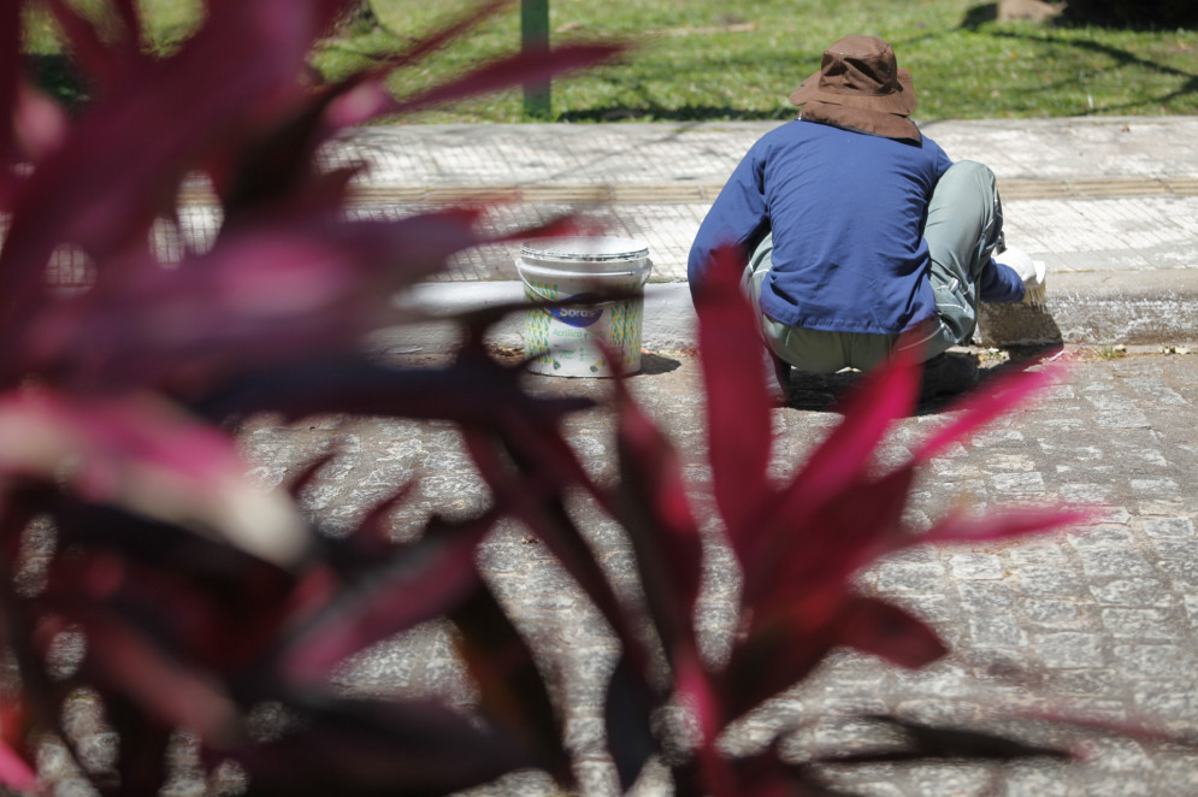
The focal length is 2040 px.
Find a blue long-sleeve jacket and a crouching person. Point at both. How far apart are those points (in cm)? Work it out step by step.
Blue long-sleeve jacket: at (837, 229), depth: about 470.5 cm
Crouching person: at (861, 229), depth: about 470.8 cm
Offset across the image: about 5.6 cm
Depth offset = 470.8 - 470.5 = 0.3 cm
Straight-line distance = sqrt(offset across the image^2 + depth offset^2) = sqrt(5.6^2 + 0.3^2) = 5.6 cm
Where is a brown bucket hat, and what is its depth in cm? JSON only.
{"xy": [860, 89], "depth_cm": 487.6}
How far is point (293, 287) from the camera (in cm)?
200.0
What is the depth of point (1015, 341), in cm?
551.6
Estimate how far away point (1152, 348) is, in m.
5.470
